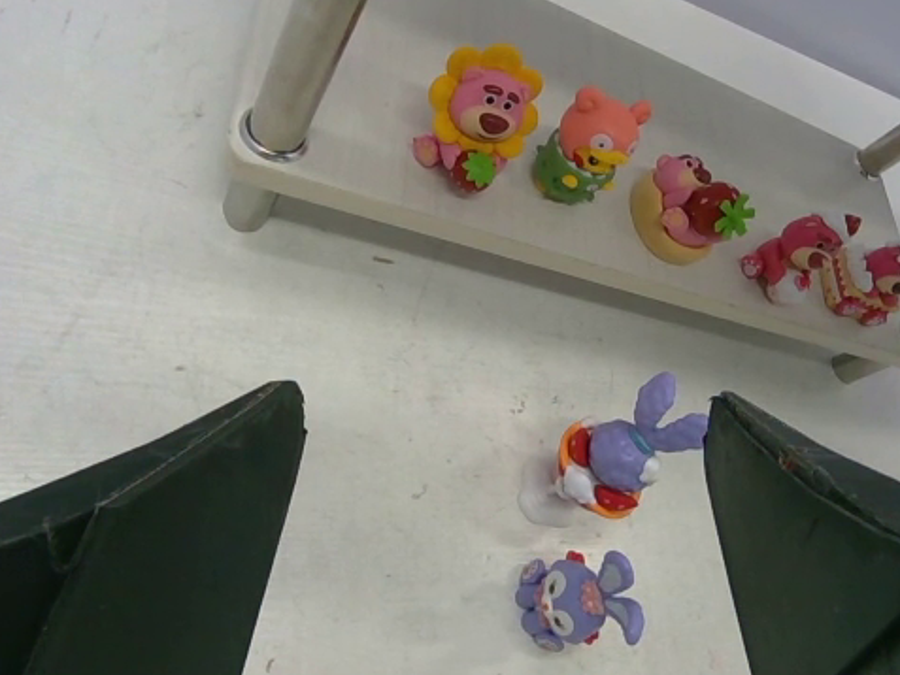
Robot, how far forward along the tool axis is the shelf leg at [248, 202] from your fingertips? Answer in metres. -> Looks like 0.186 m.
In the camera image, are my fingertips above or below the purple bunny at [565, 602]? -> In the camera image, the fingertips are above the purple bunny at [565, 602].
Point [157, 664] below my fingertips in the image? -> Yes.
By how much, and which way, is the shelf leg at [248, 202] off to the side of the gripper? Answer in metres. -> 0.132 m left, approximately.
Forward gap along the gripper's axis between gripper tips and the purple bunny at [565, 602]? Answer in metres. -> Roughly 0.031 m ahead of the tips.
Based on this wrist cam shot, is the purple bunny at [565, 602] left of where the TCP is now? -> no
